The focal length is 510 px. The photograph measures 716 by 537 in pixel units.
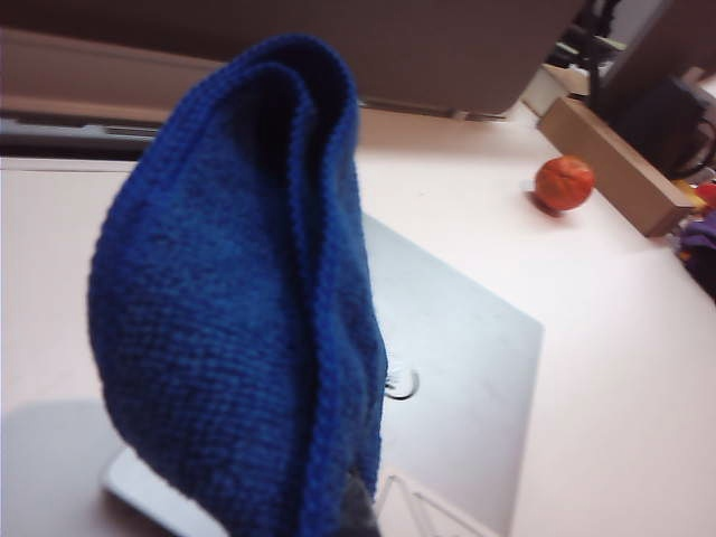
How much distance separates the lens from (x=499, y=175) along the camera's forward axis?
30.04 inches

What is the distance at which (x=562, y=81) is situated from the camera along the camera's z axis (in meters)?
1.011

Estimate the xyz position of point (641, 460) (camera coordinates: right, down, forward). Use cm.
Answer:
(24.7, 17.2, 46.0)

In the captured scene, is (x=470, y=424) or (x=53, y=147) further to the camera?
(x=53, y=147)

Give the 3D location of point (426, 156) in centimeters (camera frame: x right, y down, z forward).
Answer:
(8.3, -16.0, 71.2)

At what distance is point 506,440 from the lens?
388 mm

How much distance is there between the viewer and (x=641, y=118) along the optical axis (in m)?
0.912

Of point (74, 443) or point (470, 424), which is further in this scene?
point (470, 424)

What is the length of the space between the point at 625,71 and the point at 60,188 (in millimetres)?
898

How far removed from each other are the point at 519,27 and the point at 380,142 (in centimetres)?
27.0

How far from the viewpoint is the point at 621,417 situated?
49.0cm

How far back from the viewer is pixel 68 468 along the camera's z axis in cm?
27.6

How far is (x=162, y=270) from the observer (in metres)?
0.077

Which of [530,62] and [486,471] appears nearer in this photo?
[486,471]

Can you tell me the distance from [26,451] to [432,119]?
2.282ft

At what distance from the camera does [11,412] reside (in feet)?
0.933

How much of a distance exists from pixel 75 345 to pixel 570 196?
2.058 feet

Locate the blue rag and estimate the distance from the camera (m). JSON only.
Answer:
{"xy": [235, 303], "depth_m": 0.083}
